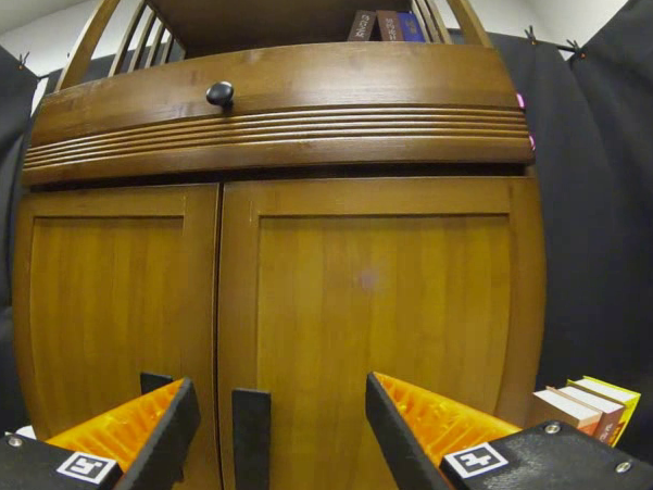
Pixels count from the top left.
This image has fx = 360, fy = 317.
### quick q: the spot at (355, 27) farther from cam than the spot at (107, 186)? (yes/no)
Yes.

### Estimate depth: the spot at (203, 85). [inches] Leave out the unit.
12.3

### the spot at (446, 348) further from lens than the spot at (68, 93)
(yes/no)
No.

